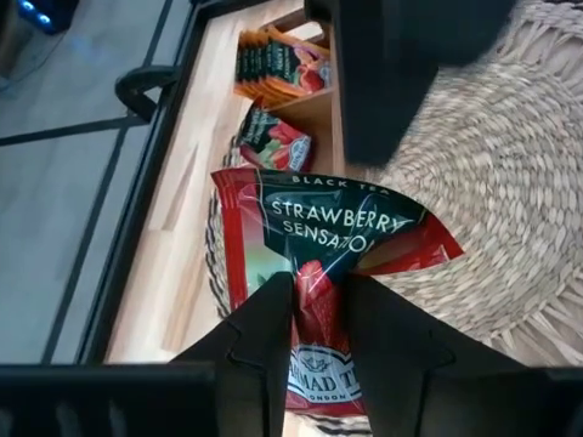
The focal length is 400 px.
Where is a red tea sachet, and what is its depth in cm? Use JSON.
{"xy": [311, 223], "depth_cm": 10.0}
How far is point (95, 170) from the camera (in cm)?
206.6
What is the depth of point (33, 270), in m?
2.00
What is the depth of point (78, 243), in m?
1.91
